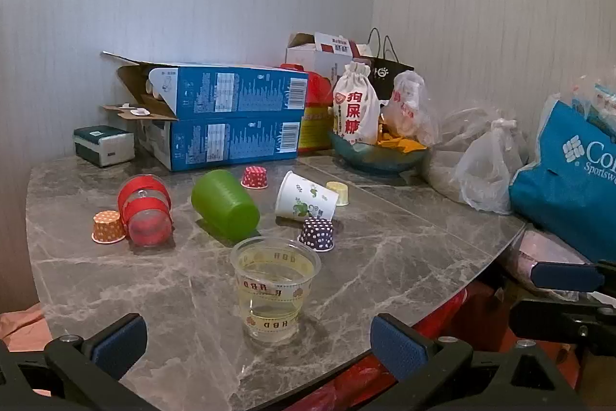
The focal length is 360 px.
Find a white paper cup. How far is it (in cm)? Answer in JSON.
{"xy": [306, 199], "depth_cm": 48.8}
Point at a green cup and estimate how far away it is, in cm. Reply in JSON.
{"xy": [225, 205], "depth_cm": 44.1}
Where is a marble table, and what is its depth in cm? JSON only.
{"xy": [142, 279], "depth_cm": 37.5}
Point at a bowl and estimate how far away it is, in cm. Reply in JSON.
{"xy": [379, 155], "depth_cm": 70.6}
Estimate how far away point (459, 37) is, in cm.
86.2
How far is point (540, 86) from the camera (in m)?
0.706
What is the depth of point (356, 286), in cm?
39.4
